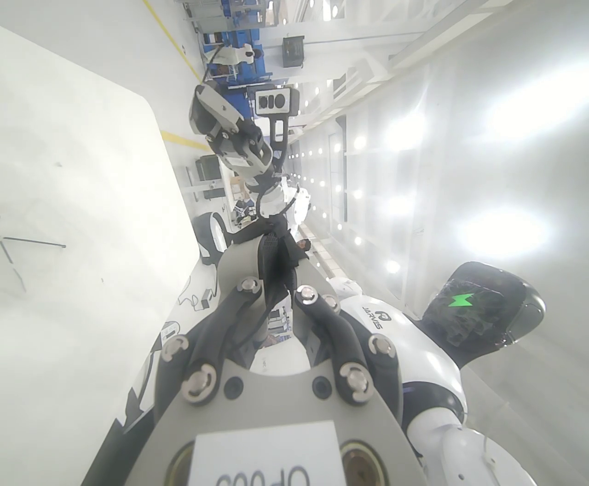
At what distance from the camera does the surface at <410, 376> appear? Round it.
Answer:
Its depth is about 38 centimeters.
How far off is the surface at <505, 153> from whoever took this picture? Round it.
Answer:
The surface at <505, 153> sits about 324 centimeters away.
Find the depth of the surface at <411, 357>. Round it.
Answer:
Roughly 41 centimeters from the viewpoint.
